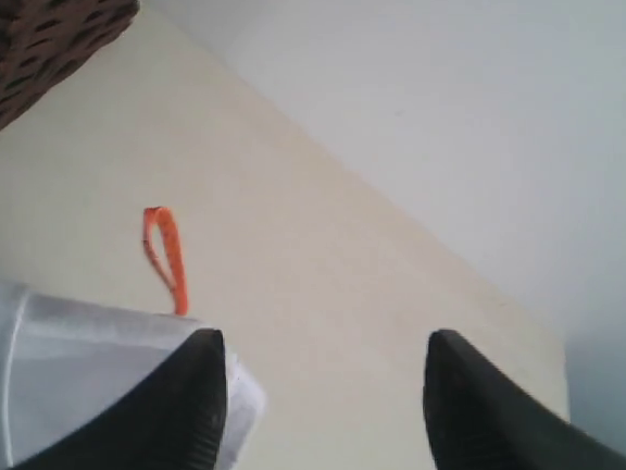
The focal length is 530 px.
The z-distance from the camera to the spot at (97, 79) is 0.39 metres.
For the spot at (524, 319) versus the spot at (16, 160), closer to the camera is the spot at (16, 160).
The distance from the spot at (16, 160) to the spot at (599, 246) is 0.48 metres.
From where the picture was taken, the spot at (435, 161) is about 0.48 metres away.
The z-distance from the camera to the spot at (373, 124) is 0.47 metres.
